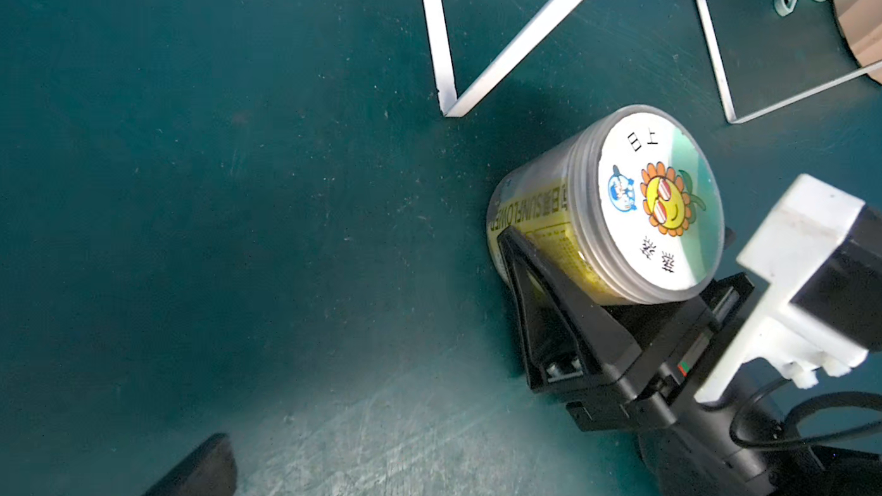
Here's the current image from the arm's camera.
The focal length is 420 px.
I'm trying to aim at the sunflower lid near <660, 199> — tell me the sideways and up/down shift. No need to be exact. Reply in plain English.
Jog 9 cm right and 0 cm up.
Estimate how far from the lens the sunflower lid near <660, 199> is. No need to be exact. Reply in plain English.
Roughly 18 cm.
